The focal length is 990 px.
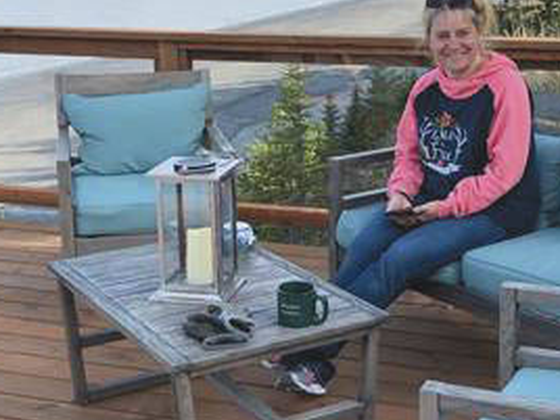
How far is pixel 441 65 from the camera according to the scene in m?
3.31

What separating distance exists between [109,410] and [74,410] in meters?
0.11

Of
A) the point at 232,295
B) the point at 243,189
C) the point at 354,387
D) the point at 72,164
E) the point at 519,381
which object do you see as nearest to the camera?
the point at 519,381

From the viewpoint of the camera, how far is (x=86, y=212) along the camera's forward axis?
12.2ft

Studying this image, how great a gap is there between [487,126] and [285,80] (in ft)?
4.55

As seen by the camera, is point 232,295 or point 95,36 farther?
point 95,36

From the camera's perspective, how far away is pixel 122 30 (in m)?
4.55

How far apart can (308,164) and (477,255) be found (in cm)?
153

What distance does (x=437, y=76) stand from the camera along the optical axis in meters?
3.36

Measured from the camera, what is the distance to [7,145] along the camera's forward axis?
29.8 ft

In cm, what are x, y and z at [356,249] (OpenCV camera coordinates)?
(25, 13, 324)

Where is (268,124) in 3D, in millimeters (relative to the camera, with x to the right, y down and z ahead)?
(-55, -397, 4545)

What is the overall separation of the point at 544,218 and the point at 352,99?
1157mm

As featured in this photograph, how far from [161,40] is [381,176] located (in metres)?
1.33

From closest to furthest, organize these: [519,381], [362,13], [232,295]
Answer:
[519,381] → [232,295] → [362,13]

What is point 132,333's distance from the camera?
2503 millimetres

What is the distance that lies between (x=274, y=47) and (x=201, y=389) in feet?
5.71

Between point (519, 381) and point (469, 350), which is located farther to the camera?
point (469, 350)

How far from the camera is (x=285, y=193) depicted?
4.56m

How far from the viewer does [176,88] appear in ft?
13.5

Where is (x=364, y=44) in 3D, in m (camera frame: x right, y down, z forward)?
(0.36, -0.70, 4.19)

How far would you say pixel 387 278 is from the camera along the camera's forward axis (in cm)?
308
